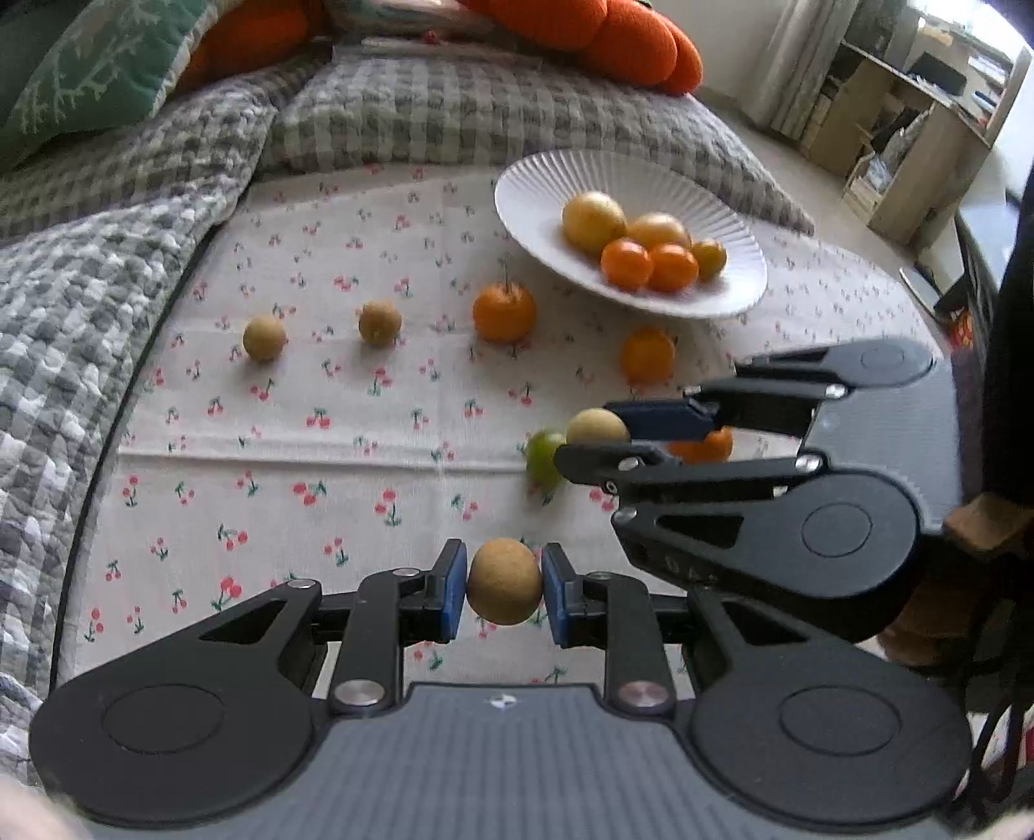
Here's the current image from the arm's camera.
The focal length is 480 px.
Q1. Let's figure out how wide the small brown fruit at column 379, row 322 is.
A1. ~2.6 cm

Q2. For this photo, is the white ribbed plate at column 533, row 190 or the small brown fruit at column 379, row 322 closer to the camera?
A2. the small brown fruit

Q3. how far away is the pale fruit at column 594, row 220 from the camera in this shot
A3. ~31.5 cm

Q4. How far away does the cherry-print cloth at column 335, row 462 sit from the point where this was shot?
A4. ~24.0 cm

